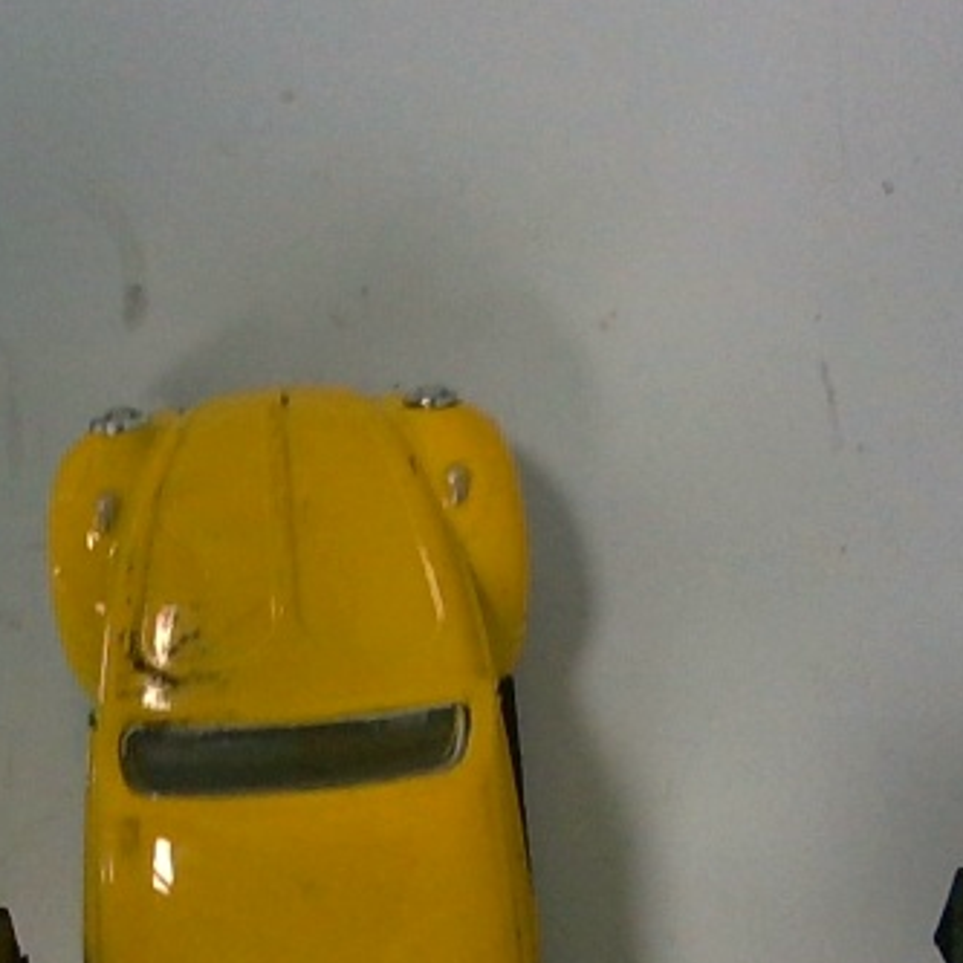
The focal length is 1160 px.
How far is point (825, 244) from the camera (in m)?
0.13
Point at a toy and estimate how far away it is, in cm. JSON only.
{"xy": [290, 565], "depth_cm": 10.1}
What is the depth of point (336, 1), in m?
0.13
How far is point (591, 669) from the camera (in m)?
0.13
